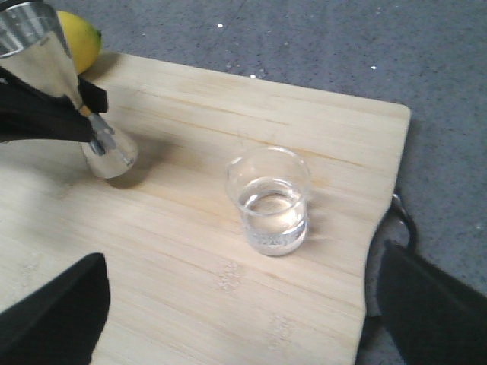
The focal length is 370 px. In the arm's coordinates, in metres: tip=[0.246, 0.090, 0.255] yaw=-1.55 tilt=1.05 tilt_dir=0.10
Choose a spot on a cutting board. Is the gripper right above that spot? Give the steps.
Cutting board: at (198, 298)
Going straight down, the gripper lands at: (279, 364)
Error right in the picture: about -0.047 m
Error up in the picture: about 0.039 m
Picture right, in the arm's axes = (cos(yaw), sin(yaw)) = (cos(-1.55), sin(-1.55)) = (0.021, -1.000)
Picture up, in the arm's axes = (-sin(yaw), cos(yaw)) = (1.000, 0.021)
Move = error right * picture right + error up * picture up = -0.047 * (0.021, -1.000) + 0.039 * (1.000, 0.021) = (0.038, 0.048) m
New position = tip + move = (0.246, 0.090) + (0.038, 0.048) = (0.284, 0.138) m
Length of the move = sqrt(0.038^2 + 0.048^2) = 0.061 m
Lined up (within 0.02 m)? 0.061 >= 0.02, so no
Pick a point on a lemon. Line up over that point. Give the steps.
Lemon: at (84, 38)
Going straight down, the gripper lands at: (279, 364)
Error right in the picture: about -0.156 m
Error up in the picture: about 0.273 m
Picture right, in the arm's axes = (cos(yaw), sin(yaw)) = (cos(-1.55), sin(-1.55)) = (0.021, -1.000)
Picture up, in the arm's axes = (-sin(yaw), cos(yaw)) = (1.000, 0.021)
Move = error right * picture right + error up * picture up = -0.156 * (0.021, -1.000) + 0.273 * (1.000, 0.021) = (0.270, 0.162) m
New position = tip + move = (0.246, 0.090) + (0.270, 0.162) = (0.516, 0.252) m
Length of the move = sqrt(0.270^2 + 0.162^2) = 0.315 m
Lined up before the move (within 0.02 m)? 0.315 >= 0.02, so no
